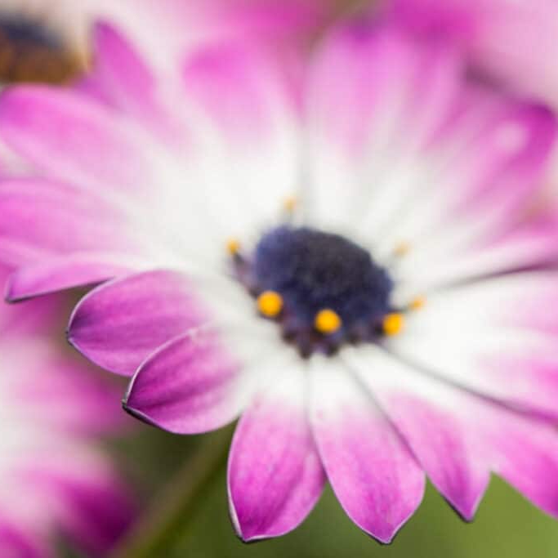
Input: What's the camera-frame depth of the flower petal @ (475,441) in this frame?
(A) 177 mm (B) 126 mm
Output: B
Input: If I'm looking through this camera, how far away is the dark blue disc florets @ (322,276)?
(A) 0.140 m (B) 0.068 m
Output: A
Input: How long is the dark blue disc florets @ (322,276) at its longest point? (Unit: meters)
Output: 0.011 m
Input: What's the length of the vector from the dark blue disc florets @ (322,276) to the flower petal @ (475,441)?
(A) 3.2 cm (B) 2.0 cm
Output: B
